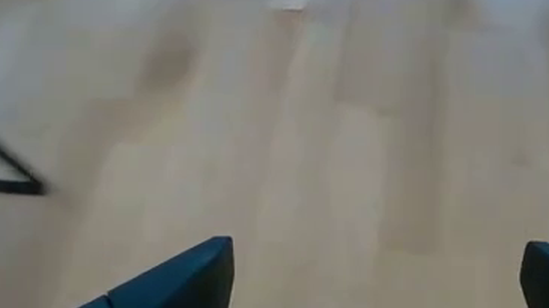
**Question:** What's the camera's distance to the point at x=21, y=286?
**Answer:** Approx. 38.7 cm

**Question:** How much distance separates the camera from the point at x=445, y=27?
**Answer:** Approx. 46.4 cm

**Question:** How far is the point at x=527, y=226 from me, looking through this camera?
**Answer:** Approx. 34.6 cm

